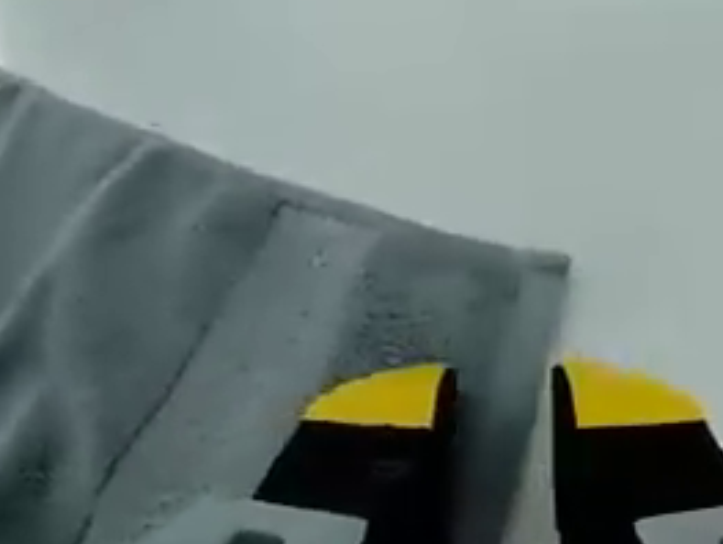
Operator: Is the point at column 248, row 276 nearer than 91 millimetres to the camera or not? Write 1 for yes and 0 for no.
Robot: 0
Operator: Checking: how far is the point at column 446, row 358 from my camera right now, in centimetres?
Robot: 15.0 centimetres
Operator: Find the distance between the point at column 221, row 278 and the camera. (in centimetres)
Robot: 18.4 centimetres
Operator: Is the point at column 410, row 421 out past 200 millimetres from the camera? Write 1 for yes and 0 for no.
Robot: 0
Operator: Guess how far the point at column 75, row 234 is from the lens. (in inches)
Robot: 8.5 inches
